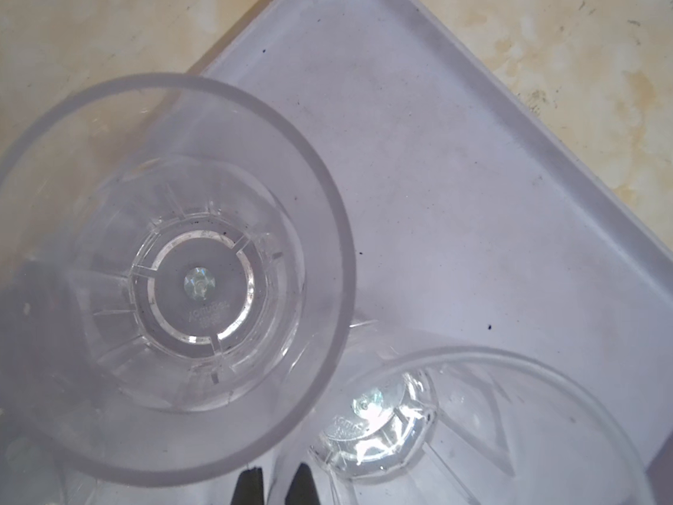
I'm checking: point 641,55 further than 10cm from the camera? Return a boolean. true
I'm checking: point 483,446 further than 8cm from the camera? Return a boolean. true
I'm checking: point 311,449 further than 10cm from the camera? Return a boolean. true
I'm checking: point 525,264 further than 50cm from the camera? Return a boolean. false
I'm checking: point 397,33 further than 48cm from the camera? Return a boolean. false
I'm checking: point 548,17 further than 32cm from the camera? Return a boolean. false
Find the distance between point 459,489 and the camera. In cm, please. Reply in plain English. The depth of point 459,489 is 18.1cm.
